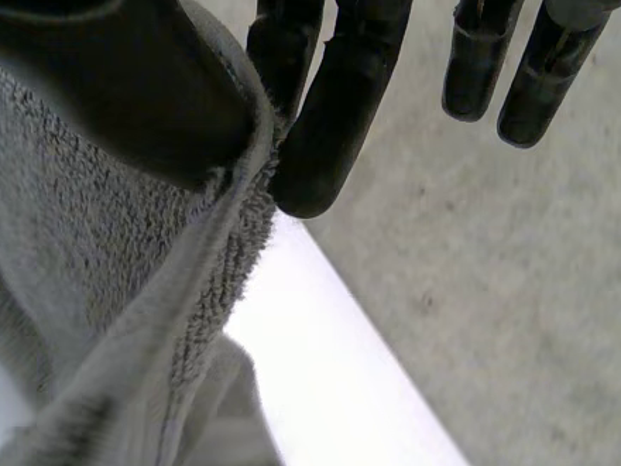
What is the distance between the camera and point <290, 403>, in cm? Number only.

48.6

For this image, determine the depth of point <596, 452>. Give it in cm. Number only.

58.3

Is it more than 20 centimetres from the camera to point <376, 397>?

Yes

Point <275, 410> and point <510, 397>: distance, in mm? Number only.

306

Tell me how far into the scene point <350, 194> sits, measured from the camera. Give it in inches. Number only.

28.9

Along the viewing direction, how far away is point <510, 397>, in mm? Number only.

627

